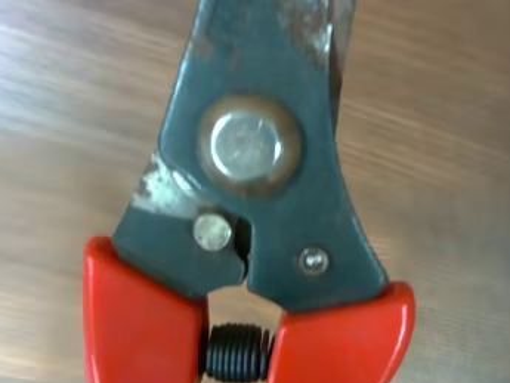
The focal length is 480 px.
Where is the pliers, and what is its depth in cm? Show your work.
Position in the image: (238, 216)
Edges: (84, 289), (376, 259)
Apparent span = sqrt((376 - 84)^2 + (289 - 259)^2) = 294 px
Actual span: about 4.5 cm
Distance = focal length * actual span / apparent span = 480 * 4.5 / 294 = 7.3 cm
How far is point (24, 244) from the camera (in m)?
0.190
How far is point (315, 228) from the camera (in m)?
0.073
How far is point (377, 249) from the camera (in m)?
0.196
